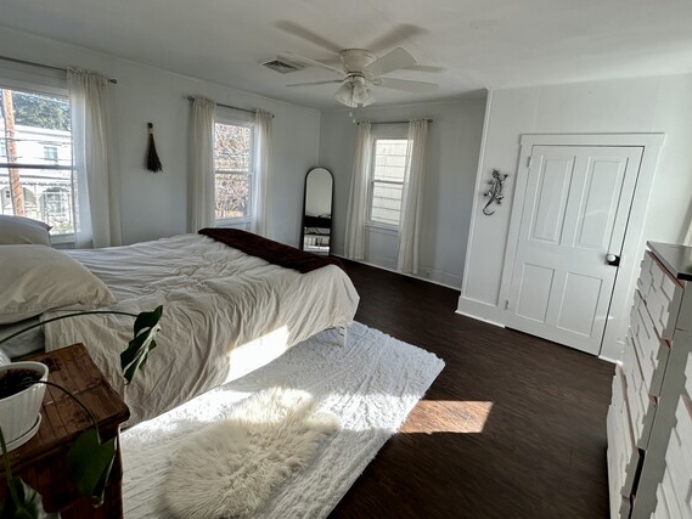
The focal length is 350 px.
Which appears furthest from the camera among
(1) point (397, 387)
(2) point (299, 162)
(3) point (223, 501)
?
(2) point (299, 162)

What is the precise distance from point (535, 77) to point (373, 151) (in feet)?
8.90

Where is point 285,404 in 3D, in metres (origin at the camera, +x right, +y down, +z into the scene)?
(-0.38, 0.92, 2.21)

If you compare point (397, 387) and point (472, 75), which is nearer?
point (397, 387)

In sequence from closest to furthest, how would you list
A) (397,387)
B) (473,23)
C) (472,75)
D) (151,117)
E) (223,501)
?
(223,501)
(473,23)
(397,387)
(472,75)
(151,117)

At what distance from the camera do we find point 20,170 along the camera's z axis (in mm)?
3251

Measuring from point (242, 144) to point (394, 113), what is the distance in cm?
227

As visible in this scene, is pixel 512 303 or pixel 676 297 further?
pixel 512 303

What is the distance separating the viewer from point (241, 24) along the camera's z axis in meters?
2.51

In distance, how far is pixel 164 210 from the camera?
4.31m

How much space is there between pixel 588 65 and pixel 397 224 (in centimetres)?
311

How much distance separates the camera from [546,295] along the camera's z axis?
11.4 ft

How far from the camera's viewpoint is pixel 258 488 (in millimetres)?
1650

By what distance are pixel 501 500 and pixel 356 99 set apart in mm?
2710

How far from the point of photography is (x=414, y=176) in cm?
494

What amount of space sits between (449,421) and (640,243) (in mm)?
2318

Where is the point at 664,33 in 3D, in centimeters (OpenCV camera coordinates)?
(193, -137, 208)

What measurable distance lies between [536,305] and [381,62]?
2777 millimetres

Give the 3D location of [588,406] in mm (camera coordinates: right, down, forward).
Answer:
(1760, 1069, 2506)

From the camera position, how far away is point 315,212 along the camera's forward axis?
6.11 metres

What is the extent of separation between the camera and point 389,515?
1614 mm

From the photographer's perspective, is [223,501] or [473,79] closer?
[223,501]

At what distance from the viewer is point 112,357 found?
1.62 m
